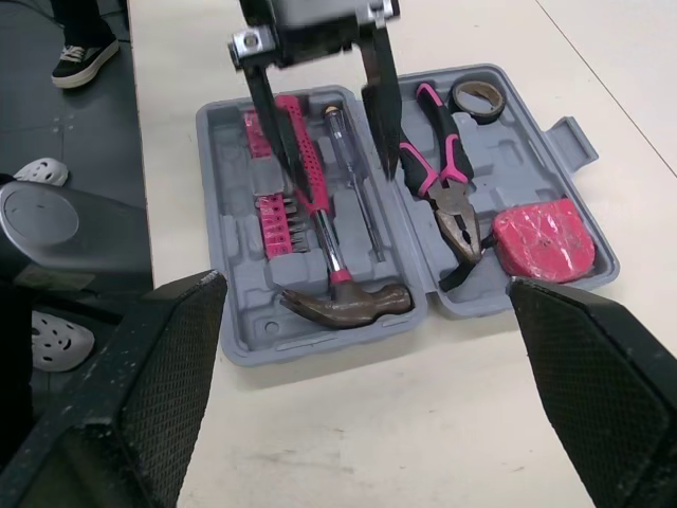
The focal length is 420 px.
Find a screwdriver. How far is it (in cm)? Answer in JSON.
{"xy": [342, 140], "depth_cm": 30.2}
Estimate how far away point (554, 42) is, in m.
0.39
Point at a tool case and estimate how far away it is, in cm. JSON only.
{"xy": [525, 164], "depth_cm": 30.2}
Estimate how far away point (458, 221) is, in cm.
26.9
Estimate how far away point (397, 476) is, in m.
0.22
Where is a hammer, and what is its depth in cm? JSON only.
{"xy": [353, 307], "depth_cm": 23.8}
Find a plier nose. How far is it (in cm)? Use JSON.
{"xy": [445, 187], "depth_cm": 28.7}
